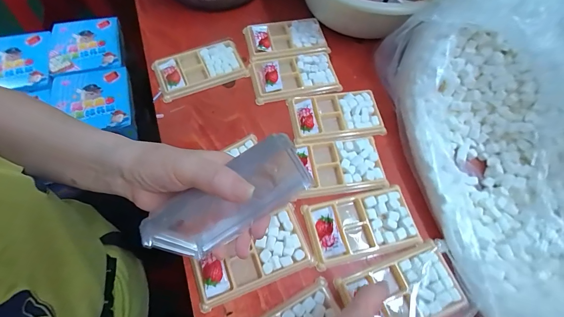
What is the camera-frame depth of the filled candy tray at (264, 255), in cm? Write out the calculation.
Edge pixels: (195, 281), (303, 233)
Real size across the view ≈ 13.9 cm
Size in pixels = sqrt((303 - 195)^2 + (281 - 233)^2) = 118 px
Focal length ≈ 280 px
Distance from the camera = focal length * real size / size in pixels = 280 * 13.9 / 118 = 33.0 cm
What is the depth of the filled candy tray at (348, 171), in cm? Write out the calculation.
Edge pixels: (299, 196), (388, 184)
Real size across the view ≈ 12.3 cm
Size in pixels = sqrt((388 - 299)^2 + (196 - 184)^2) = 90 px
Distance from the camera = focal length * real size / size in pixels = 280 * 12.3 / 90 = 38.3 cm
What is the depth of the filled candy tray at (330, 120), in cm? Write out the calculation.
Edge pixels: (291, 121), (379, 111)
Real size across the view ≈ 13.2 cm
Size in pixels = sqrt((379 - 291)^2 + (121 - 111)^2) = 89 px
Distance from the camera = focal length * real size / size in pixels = 280 * 13.2 / 89 = 41.5 cm
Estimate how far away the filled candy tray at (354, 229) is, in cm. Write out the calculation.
Edge pixels: (310, 240), (410, 212)
Real size across the view ≈ 13.1 cm
Size in pixels = sqrt((410 - 310)^2 + (240 - 212)^2) = 104 px
Distance from the camera = focal length * real size / size in pixels = 280 * 13.1 / 104 = 35.3 cm
